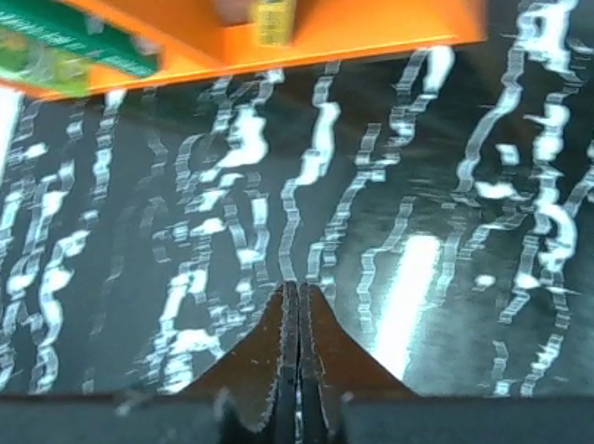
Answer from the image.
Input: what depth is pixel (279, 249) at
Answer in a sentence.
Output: Pixel (279, 249) lies at roughly 36.5 centimetres from the camera.
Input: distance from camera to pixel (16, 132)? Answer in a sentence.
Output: Looking through the camera, pixel (16, 132) is about 49.0 centimetres away.
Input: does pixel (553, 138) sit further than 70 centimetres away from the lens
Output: No.
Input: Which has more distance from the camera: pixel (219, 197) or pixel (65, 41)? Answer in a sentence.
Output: Seen from the camera, of pixel (65, 41) and pixel (219, 197) the further one is pixel (219, 197).
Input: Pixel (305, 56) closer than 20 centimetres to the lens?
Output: No.
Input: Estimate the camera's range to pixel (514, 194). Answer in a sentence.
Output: In camera coordinates, pixel (514, 194) has a depth of 30.1 centimetres.
